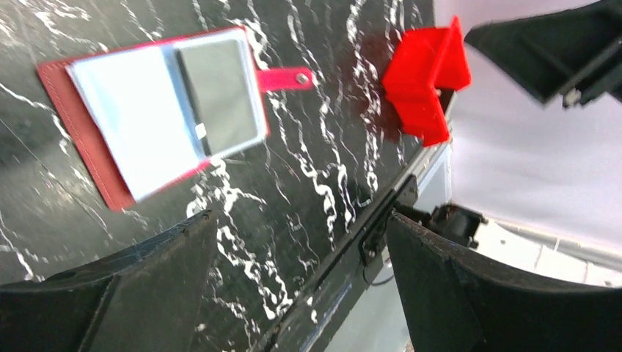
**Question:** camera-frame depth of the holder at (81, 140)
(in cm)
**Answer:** Somewhere near 20.5 centimeters.

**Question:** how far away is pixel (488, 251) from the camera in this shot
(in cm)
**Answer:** Maybe 45.1 centimeters.

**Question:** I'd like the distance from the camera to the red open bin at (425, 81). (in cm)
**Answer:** Looks like 42.4 centimeters.

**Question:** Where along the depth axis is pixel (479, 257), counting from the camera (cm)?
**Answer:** About 9.0 centimeters.

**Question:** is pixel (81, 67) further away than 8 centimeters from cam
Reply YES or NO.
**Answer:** YES

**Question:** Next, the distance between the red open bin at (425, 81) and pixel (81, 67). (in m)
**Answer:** I get 0.384 meters.

